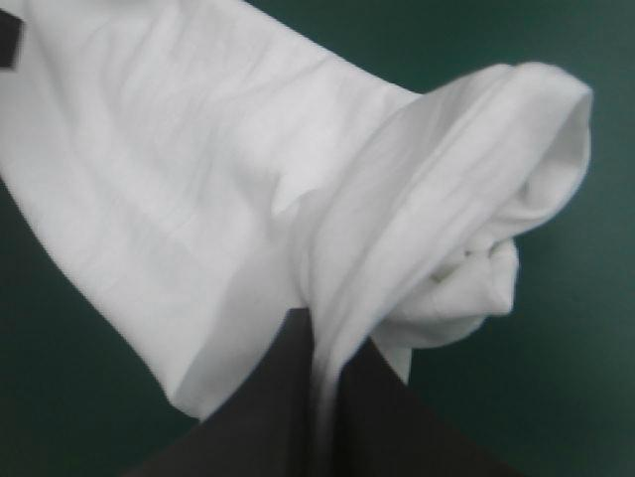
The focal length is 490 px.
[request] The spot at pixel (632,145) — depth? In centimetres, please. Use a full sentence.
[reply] The spot at pixel (632,145) has a depth from the camera of 17.0 centimetres.
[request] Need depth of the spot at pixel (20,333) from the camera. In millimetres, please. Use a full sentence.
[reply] From the lens, the spot at pixel (20,333) is about 270 millimetres away.
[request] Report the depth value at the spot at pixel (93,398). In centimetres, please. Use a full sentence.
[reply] The z-distance from the camera to the spot at pixel (93,398) is 24.3 centimetres.
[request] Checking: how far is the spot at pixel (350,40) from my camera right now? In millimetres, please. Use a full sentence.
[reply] The distance from the camera to the spot at pixel (350,40) is 222 millimetres.
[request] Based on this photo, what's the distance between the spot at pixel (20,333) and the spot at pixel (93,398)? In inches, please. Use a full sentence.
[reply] In the real scene, the spot at pixel (20,333) and the spot at pixel (93,398) are separated by 2.5 inches, point to point.
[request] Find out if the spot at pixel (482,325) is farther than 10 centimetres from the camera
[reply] Yes
